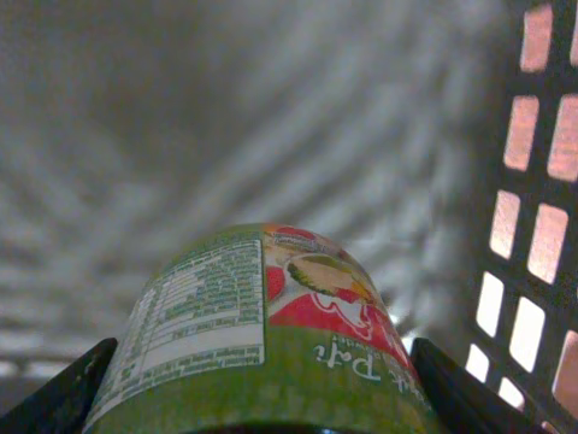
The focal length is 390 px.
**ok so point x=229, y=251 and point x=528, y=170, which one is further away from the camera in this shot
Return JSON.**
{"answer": "point x=528, y=170"}

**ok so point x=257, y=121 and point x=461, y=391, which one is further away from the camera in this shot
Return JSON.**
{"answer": "point x=257, y=121"}

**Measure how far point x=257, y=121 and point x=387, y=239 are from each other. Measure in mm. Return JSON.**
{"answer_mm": 81}

